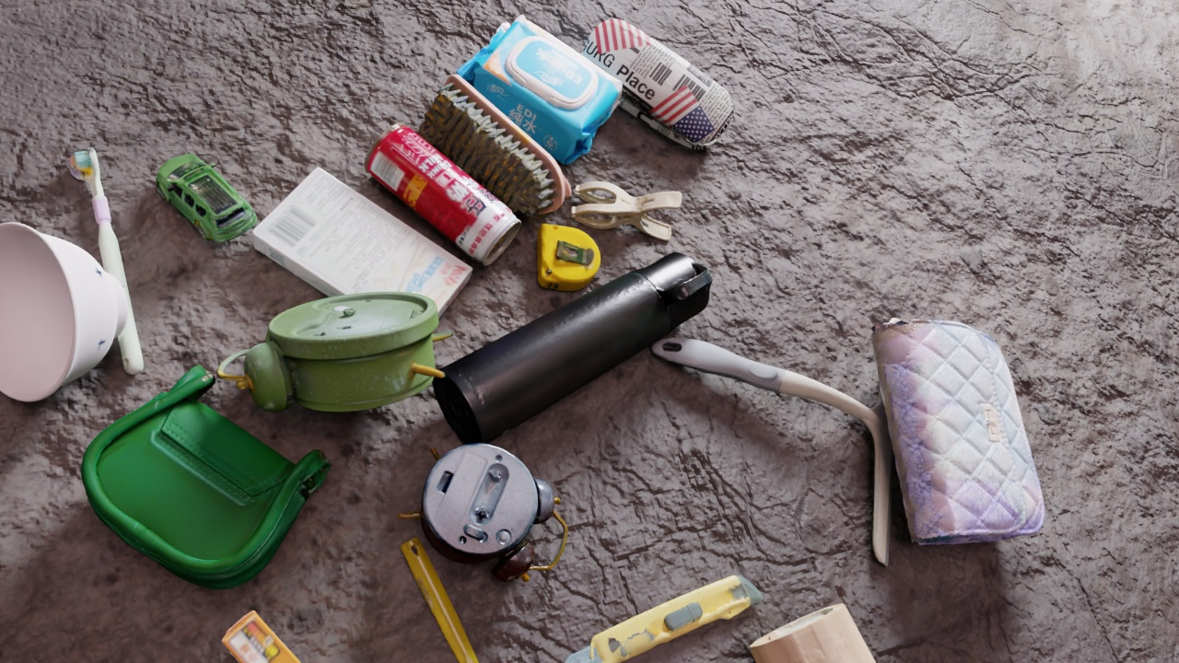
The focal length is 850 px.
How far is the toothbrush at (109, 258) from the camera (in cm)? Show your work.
Opposite edges: (81, 151), (141, 373)
Actual size parallel to the image plane ≈ 17.3 cm
Size in pixels = sqrt((141 - 81)^2 + (373 - 151)^2) = 230 px
Depth = focal length * actual size / size in pixels = 850 * 17.3 / 230 = 63.9 cm
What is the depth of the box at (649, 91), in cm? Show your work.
Opposite edges: (587, 39), (724, 131)
Actual size parallel to the image plane ≈ 16.1 cm
Size in pixels = sqrt((724 - 587)^2 + (131 - 39)^2) = 165 px
Depth = focal length * actual size / size in pixels = 850 * 16.1 / 165 = 82.9 cm
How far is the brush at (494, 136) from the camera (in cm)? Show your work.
Opposite edges: (434, 100), (560, 206)
Actual size parallel to the image plane ≈ 14.8 cm
Size in pixels = sqrt((560 - 434)^2 + (206 - 100)^2) = 165 px
Depth = focal length * actual size / size in pixels = 850 * 14.8 / 165 = 76.2 cm
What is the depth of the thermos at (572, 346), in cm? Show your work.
Opposite edges: (443, 416), (710, 276)
Actual size parallel to the image plane ≈ 24.3 cm
Size in pixels = sqrt((710 - 443)^2 + (416 - 276)^2) = 301 px
Depth = focal length * actual size / size in pixels = 850 * 24.3 / 301 = 68.6 cm
